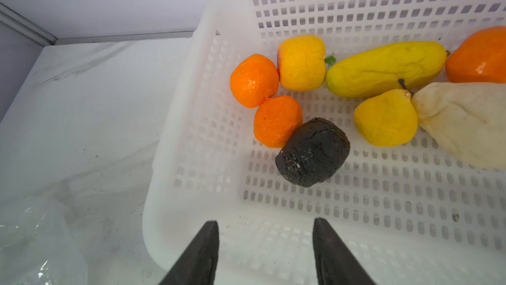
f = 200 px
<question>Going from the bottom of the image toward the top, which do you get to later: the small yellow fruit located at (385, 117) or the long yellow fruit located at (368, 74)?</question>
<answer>the long yellow fruit</answer>
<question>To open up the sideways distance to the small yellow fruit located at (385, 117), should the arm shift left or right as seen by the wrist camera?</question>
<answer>left</answer>
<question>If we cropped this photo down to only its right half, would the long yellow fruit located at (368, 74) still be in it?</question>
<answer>yes</answer>
